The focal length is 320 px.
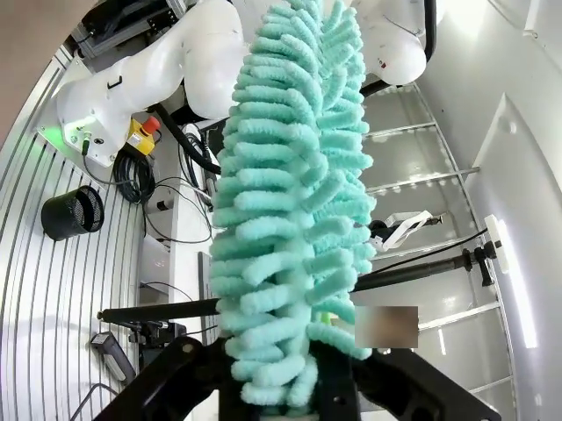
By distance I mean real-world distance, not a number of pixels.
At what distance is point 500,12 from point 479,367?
2.48m

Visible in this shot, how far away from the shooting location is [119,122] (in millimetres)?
525

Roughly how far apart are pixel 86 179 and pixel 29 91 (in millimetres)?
281

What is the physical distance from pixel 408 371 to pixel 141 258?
29.77 inches

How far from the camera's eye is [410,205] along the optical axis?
97.93 inches

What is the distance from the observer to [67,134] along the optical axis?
515 millimetres

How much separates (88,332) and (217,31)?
1.909ft

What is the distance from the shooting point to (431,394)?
2.94 inches

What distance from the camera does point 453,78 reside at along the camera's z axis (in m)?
2.21

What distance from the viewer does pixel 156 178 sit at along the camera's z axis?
852mm

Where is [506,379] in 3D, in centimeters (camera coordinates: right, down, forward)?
(170.0, 119.4, 183.2)

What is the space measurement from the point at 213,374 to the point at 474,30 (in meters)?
2.54

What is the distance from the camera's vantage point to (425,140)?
8.586ft

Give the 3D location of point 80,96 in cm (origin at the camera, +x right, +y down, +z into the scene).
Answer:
(-40.3, -25.1, 49.0)

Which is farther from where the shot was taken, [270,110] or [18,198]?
[18,198]

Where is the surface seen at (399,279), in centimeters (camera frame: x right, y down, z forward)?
(13.7, 6.6, 36.8)

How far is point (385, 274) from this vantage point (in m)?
0.37

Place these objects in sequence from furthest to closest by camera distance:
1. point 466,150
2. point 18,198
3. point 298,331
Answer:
point 466,150, point 18,198, point 298,331

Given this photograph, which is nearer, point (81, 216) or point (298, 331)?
point (298, 331)

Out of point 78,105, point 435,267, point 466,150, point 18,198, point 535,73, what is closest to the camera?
point 435,267

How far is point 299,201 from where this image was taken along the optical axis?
10.4 centimetres

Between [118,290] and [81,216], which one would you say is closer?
[81,216]

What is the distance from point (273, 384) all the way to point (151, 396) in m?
0.04
